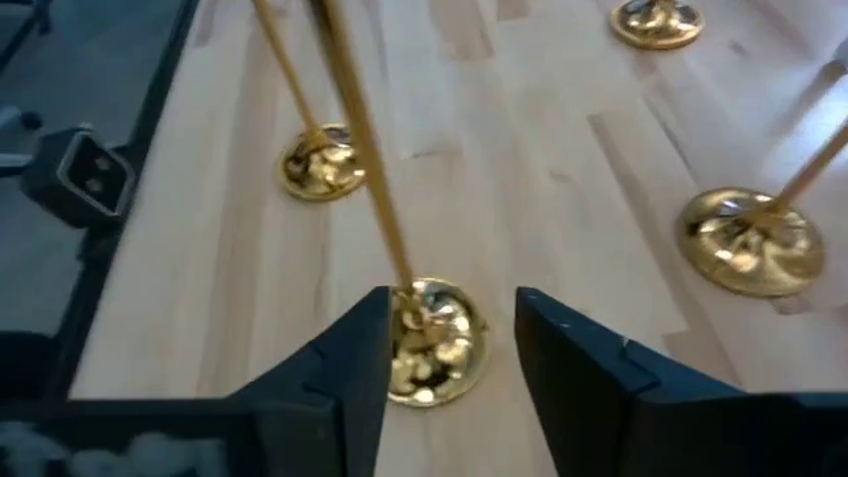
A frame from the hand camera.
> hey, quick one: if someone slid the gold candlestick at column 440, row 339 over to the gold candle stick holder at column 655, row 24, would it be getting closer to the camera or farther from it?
farther
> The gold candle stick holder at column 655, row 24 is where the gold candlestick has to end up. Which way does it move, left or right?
right
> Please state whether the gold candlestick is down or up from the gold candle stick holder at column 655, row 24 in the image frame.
down
